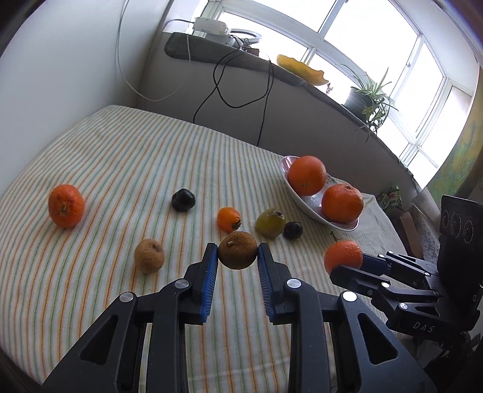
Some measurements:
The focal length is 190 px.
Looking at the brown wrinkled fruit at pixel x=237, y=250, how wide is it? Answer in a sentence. That'd be about 25 millimeters.
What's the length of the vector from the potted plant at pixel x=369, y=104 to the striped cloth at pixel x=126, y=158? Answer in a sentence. I get 723 millimeters.
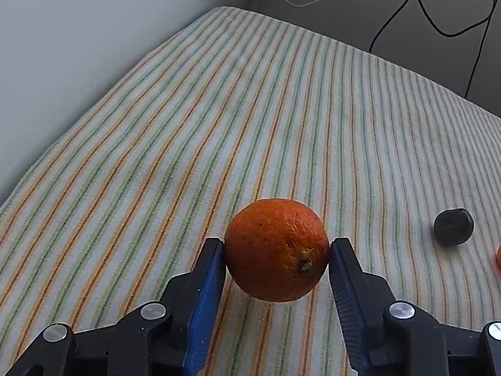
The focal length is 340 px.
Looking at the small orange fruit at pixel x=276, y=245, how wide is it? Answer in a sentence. That'd be about 36 millimeters.
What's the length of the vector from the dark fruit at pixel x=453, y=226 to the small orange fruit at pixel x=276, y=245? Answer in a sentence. I get 127 millimeters.
